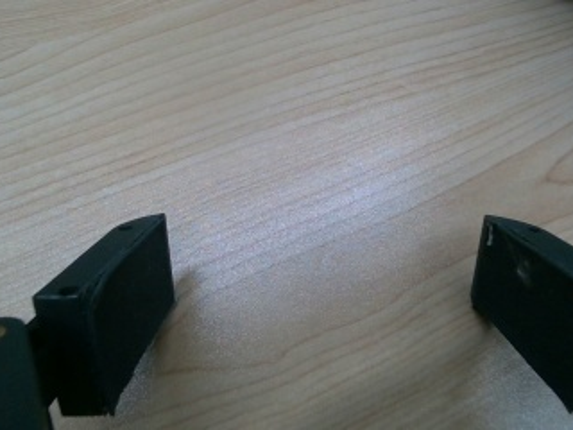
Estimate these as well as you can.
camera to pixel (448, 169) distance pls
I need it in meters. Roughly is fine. Roughly 0.15 m.
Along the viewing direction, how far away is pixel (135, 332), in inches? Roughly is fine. Roughly 3 in.
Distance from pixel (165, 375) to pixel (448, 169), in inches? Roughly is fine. Roughly 5 in.
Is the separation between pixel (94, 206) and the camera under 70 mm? No.
